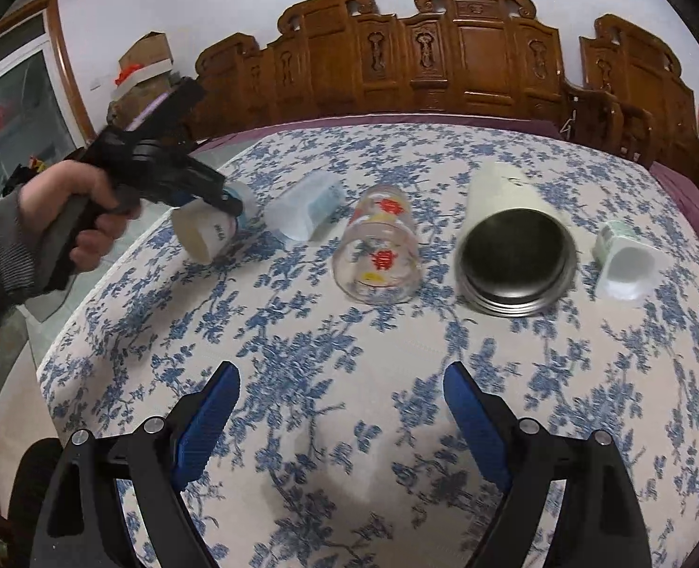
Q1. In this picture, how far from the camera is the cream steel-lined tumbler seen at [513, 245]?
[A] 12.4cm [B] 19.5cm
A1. [B]

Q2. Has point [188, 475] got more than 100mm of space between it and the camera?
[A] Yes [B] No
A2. [B]

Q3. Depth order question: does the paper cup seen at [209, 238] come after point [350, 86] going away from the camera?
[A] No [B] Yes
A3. [A]

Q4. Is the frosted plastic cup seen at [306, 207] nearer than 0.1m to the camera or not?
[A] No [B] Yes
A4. [A]

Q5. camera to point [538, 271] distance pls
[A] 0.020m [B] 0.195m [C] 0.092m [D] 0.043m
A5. [B]

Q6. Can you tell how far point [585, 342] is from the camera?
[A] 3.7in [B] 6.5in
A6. [B]

